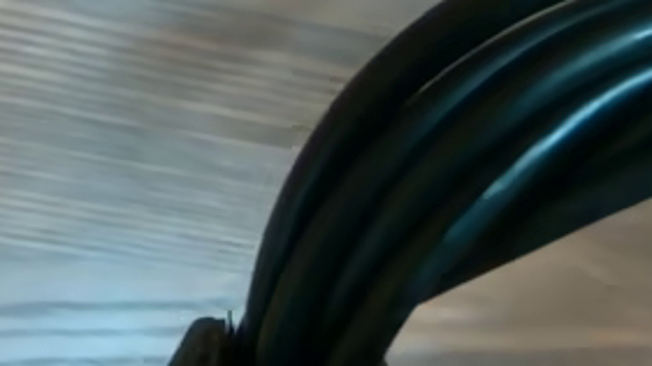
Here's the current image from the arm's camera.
### the depth at pixel x=38, y=5? I need it in m. Return JSON.
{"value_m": 0.22}

### Is pixel x=641, y=31 more remote from the camera than pixel x=518, y=327? Return JSON.
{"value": false}

### Tell me the distance between the camera and pixel x=402, y=218. I need it in m. Return JSON.
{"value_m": 0.08}

### For this photo, is pixel x=277, y=63 or pixel x=328, y=205 closer to the camera? Return JSON.
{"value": "pixel x=328, y=205"}

### What's the distance from my viewpoint to pixel x=267, y=184? I need it in m. Return JSON.
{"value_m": 0.25}

### How much is the distance from pixel x=518, y=327 to pixel x=277, y=63? I need it in m. Return JSON.
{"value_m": 0.13}

